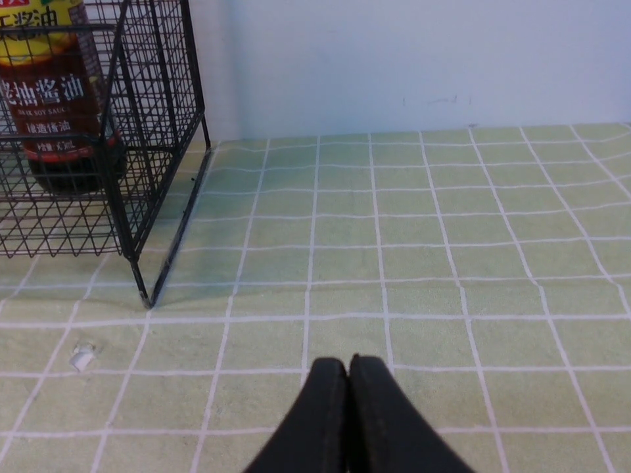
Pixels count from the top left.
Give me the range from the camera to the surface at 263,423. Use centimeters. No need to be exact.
Looks like 29 cm.
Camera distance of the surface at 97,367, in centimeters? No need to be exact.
Maybe 32 cm.
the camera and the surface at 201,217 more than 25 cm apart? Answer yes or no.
yes
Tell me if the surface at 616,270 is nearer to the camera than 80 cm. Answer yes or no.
yes
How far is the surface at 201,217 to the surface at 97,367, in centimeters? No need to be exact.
Best guess: 16 cm.
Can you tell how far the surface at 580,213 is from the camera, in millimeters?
Looks like 450 mm.
